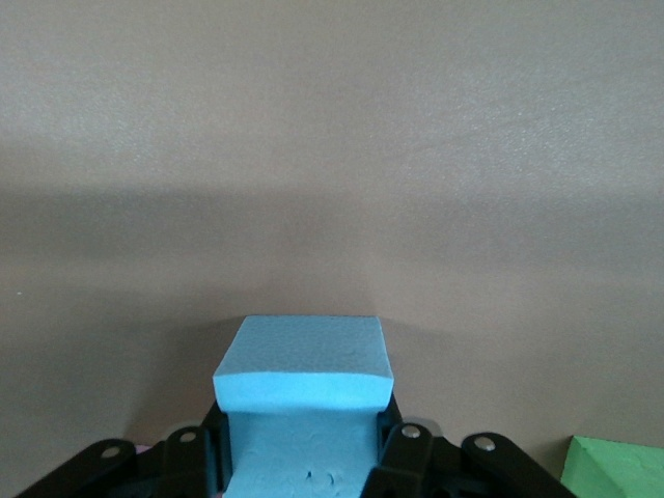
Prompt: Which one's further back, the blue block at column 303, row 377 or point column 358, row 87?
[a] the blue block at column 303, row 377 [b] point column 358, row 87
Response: b

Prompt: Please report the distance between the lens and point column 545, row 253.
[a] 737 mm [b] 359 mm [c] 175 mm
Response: c

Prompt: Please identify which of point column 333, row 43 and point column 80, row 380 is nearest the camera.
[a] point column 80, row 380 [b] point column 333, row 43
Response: b

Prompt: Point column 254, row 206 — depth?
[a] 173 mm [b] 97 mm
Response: a

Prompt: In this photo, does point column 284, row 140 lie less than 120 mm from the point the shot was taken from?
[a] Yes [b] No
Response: b

